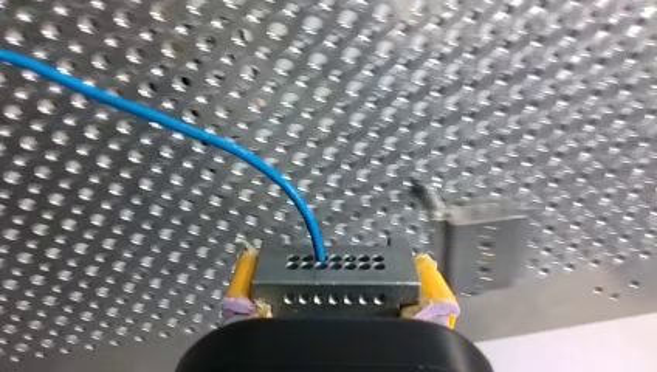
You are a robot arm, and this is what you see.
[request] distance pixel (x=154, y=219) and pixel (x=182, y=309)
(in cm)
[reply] 8.4cm
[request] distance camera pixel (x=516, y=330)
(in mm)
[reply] 394mm
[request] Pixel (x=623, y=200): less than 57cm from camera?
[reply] Yep
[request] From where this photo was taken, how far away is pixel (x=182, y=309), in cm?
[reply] 36.0cm
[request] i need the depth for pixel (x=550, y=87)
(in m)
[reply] 0.292m
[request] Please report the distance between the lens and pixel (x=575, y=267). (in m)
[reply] 0.363m
